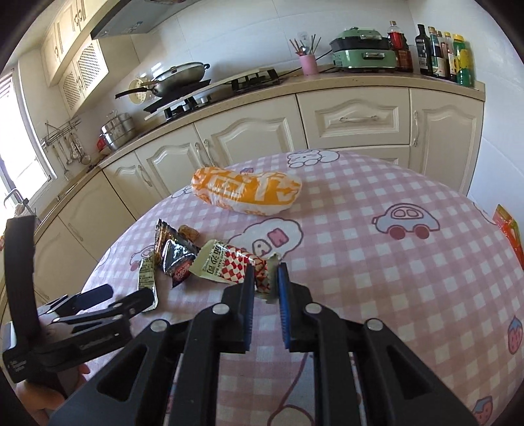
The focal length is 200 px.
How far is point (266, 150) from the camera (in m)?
0.74
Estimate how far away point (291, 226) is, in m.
0.20
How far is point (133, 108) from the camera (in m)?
1.21
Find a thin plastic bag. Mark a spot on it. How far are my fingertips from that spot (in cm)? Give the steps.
Where the fingertips would meet: pixel (265, 275), depth: about 12.9 cm
Thin plastic bag: pixel (268, 193), depth: about 19.6 cm
Forward = object depth - fingertip depth = 19.6 - 12.9 = 6.7 cm
Right of the fingertips: about 0.3 cm
Down from the fingertips: about -6.2 cm
Total distance = sqrt(forward^2 + right^2 + down^2) = sqrt(6.7^2 + 0.3^2 + (-6.2)^2) = 9.1 cm
